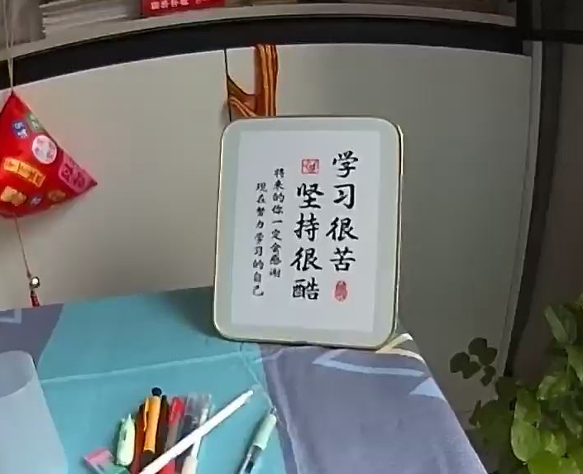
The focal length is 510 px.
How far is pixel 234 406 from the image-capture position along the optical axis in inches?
16.39

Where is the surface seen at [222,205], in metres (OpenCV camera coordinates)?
(-0.073, -0.035, 0.544)

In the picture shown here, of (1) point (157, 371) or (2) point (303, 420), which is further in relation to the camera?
(1) point (157, 371)

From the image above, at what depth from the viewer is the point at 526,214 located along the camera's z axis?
0.899 m

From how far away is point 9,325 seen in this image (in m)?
0.595

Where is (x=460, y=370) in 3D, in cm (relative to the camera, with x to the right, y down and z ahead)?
(26.0, 19.7, 73.2)

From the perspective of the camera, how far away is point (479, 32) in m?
0.790

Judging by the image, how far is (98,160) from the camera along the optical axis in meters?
0.785

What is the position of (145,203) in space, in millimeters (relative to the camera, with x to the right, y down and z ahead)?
(-239, -61, 818)

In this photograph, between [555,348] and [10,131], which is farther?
[10,131]

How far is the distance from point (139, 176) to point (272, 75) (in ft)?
0.868

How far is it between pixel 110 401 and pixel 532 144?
31.70 inches

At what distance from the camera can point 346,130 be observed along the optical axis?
524 millimetres

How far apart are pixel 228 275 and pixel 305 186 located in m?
0.123

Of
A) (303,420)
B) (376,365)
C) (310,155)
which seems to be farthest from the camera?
(310,155)

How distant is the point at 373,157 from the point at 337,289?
14.1 centimetres

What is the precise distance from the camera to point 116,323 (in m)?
0.583

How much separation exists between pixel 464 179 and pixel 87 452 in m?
0.739

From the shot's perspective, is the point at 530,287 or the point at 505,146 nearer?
the point at 505,146

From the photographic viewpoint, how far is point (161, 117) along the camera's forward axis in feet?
2.547

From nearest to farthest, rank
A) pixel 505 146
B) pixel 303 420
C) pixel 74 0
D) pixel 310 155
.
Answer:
pixel 303 420, pixel 310 155, pixel 74 0, pixel 505 146

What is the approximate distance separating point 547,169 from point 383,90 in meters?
0.354

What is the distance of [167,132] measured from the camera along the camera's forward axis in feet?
2.575
